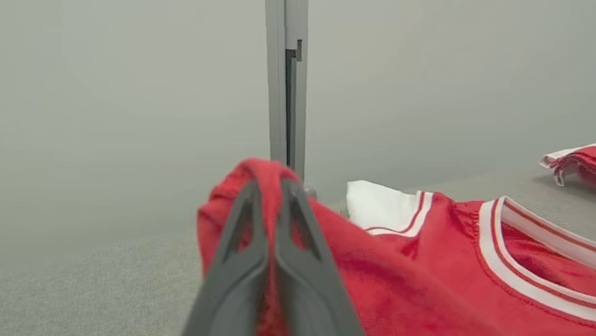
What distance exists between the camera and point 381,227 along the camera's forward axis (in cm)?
38.8

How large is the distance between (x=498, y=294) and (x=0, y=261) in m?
0.731

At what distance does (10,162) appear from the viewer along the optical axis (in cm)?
64.2

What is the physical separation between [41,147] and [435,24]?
0.682m

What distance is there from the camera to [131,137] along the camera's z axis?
27.00 inches

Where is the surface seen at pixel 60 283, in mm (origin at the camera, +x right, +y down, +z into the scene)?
(-210, 102, 382)

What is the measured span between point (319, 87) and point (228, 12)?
19.9cm

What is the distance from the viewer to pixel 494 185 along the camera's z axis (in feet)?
1.789

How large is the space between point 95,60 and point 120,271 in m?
0.366

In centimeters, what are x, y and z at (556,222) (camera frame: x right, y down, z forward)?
(26.0, 5.4, 44.7)

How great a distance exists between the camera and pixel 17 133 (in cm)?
63.1

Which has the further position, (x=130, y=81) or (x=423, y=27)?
(x=423, y=27)

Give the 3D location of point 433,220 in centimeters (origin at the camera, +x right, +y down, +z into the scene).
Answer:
(12.4, 4.8, 40.8)

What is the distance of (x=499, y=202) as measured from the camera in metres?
0.394

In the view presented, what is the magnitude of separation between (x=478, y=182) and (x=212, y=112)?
1.353ft

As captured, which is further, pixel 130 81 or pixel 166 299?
pixel 130 81

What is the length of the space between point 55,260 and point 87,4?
0.366 meters

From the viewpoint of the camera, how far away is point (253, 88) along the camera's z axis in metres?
0.721

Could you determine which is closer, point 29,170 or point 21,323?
point 21,323

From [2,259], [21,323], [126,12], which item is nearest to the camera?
[21,323]

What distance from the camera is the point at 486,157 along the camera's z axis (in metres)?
0.946

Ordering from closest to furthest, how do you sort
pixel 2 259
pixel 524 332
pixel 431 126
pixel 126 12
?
pixel 524 332 < pixel 126 12 < pixel 2 259 < pixel 431 126

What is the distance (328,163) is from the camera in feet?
2.718
